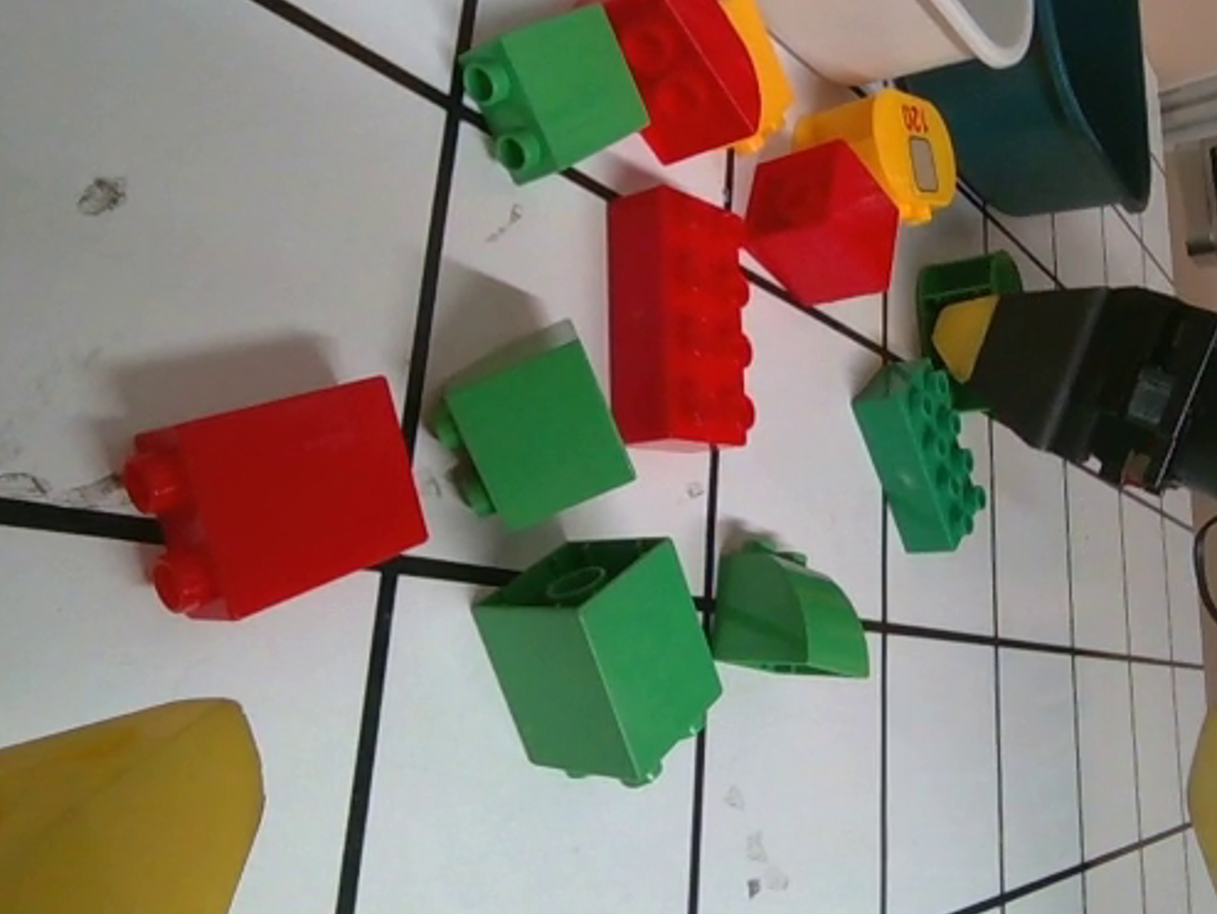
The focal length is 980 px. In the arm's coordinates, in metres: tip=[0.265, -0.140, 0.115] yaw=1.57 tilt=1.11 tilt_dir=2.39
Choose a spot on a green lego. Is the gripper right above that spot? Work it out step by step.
Green lego: at (597, 656)
Spot straight below the gripper: (187, 706)
Error right in the image ≈ 0.061 m
Error up in the image ≈ 0.008 m
Image right, in the arm's axes = (cos(yaw), sin(yaw)) = (cos(1.57), sin(1.57)) = (0.001, 1.000)
Image up, in the arm's axes = (-sin(yaw), cos(yaw)) = (-1.000, 0.001)
Move = error right × image right + error up × image up = 0.061 × (0.001, 1.000) + 0.008 × (-1.000, 0.001) = (-0.008, 0.061) m
Target = tip + move = (0.265, -0.140) + (-0.008, 0.061) = (0.257, -0.079) m
Length of the move = √((-0.008)² + 0.061²) = 0.062 m
Lined up (within 0.02 m)? 0.062 ≥ 0.02, so no
